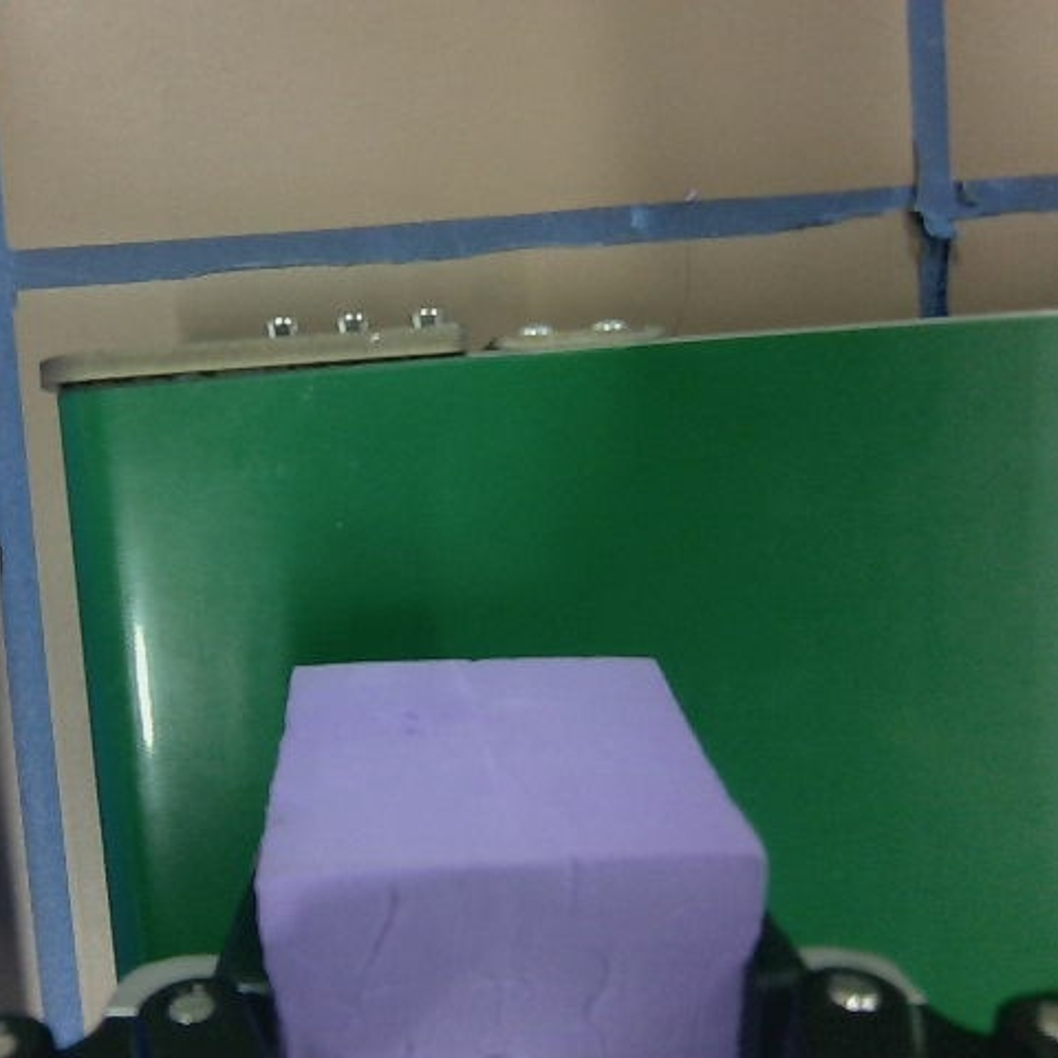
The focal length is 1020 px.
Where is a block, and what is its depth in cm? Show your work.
Pixel: (512, 860)
Edge pixels: (261, 858), (763, 858)
Apparent size = 763 − 261 = 502 px
True size ≈ 5.6 cm
Distance from the camera = focal length × true size / apparent size = 1020 × 5.6 / 502 = 11.4 cm
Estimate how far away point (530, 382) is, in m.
0.194
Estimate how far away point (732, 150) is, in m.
0.262
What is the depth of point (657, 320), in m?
0.264
